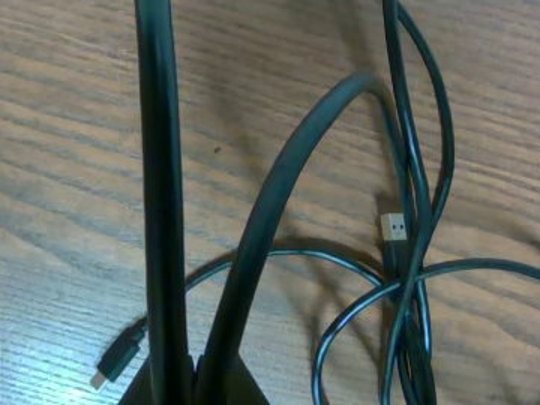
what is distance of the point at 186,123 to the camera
The depth is 22.9 cm.
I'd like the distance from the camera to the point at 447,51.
It's roughly 25.3 cm from the lens.
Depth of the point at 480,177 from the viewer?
That's 25.6 cm.
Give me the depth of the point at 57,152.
I'd say 21.8 cm.
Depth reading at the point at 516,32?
Roughly 25.9 cm.
